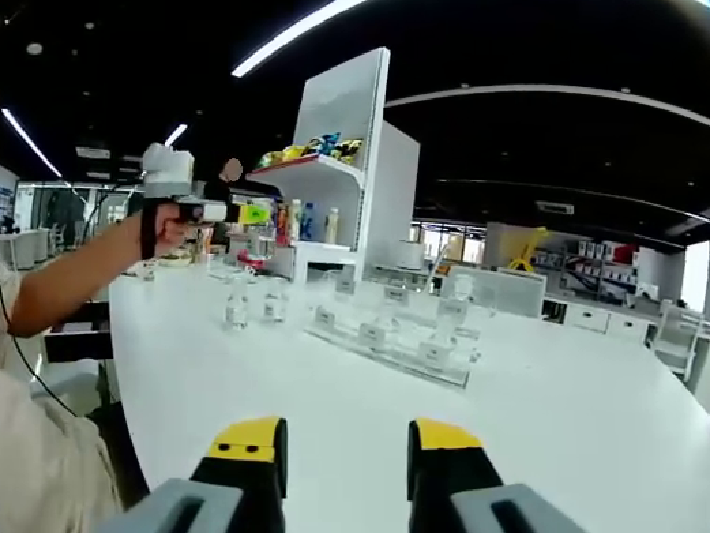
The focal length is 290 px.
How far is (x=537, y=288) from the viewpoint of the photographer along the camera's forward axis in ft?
3.36

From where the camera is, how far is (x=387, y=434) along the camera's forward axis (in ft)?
0.83

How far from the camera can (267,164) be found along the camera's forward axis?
1525mm

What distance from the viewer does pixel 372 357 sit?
451 mm

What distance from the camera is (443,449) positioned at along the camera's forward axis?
7.8 cm

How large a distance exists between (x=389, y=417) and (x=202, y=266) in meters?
1.20

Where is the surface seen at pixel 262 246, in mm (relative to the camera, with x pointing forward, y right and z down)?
(403, -134, -31)

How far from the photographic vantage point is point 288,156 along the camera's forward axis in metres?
1.37

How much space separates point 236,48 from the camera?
2.09m

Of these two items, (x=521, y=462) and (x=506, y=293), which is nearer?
(x=521, y=462)

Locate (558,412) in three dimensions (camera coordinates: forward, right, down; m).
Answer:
(0.287, 0.284, 0.197)

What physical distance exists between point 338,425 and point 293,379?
10.8 centimetres

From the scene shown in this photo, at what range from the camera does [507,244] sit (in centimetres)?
251.4

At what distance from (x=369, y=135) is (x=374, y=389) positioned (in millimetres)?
1267

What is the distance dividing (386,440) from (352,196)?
123.1cm

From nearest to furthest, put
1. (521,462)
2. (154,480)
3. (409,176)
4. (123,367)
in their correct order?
(154,480) → (521,462) → (123,367) → (409,176)

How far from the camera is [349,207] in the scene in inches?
54.00

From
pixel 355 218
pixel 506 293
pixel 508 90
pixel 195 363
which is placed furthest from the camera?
pixel 508 90

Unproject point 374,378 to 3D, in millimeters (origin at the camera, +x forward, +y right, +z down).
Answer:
(385, 27, 158)

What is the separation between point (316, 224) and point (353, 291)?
0.98 m

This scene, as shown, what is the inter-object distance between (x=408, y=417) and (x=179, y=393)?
0.856 feet

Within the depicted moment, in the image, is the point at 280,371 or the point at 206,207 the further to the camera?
the point at 280,371

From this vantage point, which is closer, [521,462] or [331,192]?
[521,462]
